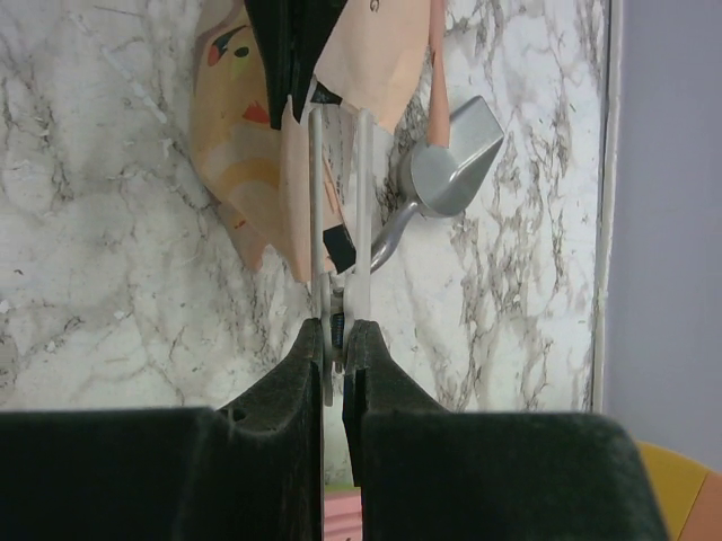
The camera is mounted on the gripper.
Report the depth value at pixel [183, 487].
A) 19 millimeters
B) 30 millimeters
C) 12 millimeters
D) 8 millimeters
Answer: B)
Report the depth value at pixel [702, 90].
A) 62 millimeters
B) 127 millimeters
C) 258 millimeters
D) 527 millimeters
Answer: D)
Report the depth value at pixel [333, 346].
A) 60 millimeters
B) 121 millimeters
C) 245 millimeters
Answer: B)
Report the depth value at pixel [535, 284].
A) 529 millimeters
B) 276 millimeters
Answer: A)
Report the depth value at pixel [481, 50].
A) 485 millimeters
B) 251 millimeters
C) 130 millimeters
Answer: A)
Report the depth value at pixel [600, 384].
A) 597 millimeters
B) 1294 millimeters
C) 2809 millimeters
Answer: A)
How far from the camera would you say pixel [393, 94] is?
A) 132 millimeters
B) 495 millimeters
C) 256 millimeters
D) 68 millimeters
Answer: C)
